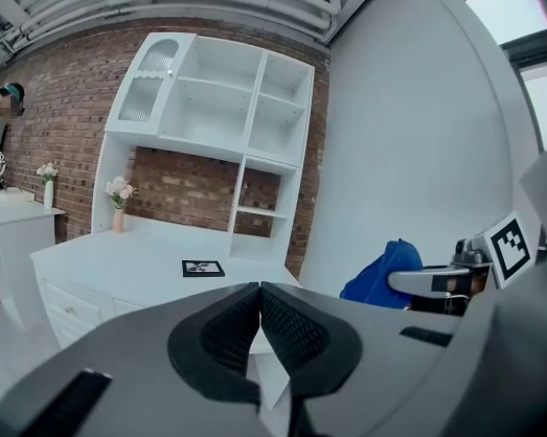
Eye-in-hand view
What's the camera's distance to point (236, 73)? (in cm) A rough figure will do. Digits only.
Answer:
77
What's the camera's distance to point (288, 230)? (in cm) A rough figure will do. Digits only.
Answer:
79
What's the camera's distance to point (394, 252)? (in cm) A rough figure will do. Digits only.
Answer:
20
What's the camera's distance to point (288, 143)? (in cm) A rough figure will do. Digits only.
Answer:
90
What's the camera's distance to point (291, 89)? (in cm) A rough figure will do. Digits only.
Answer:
89
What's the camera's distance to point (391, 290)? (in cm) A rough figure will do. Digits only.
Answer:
18
